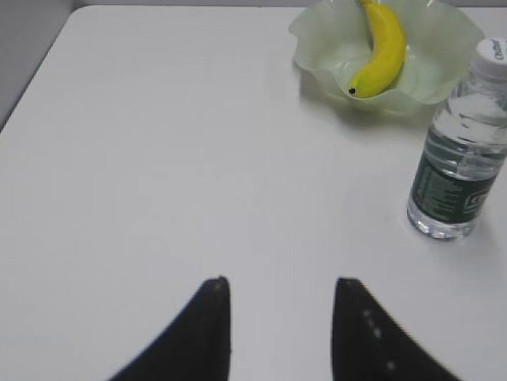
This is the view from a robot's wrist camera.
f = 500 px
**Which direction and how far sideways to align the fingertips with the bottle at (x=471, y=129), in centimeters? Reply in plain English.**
The sideways correction needed to align the end effector with the bottle at (x=471, y=129) is 13.5 cm right.

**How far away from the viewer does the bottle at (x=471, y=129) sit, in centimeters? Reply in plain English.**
Relative to the camera, the bottle at (x=471, y=129) sits at a depth of 34.8 cm.

